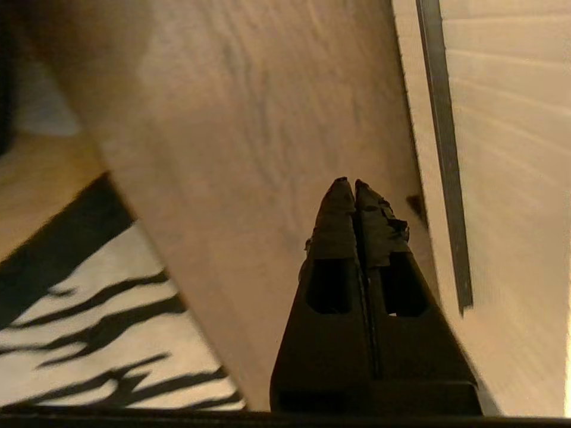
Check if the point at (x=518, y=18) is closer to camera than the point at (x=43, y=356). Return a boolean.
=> True
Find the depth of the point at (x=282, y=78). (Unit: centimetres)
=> Around 56.4 centimetres
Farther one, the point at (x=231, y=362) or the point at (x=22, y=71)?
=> The point at (x=231, y=362)
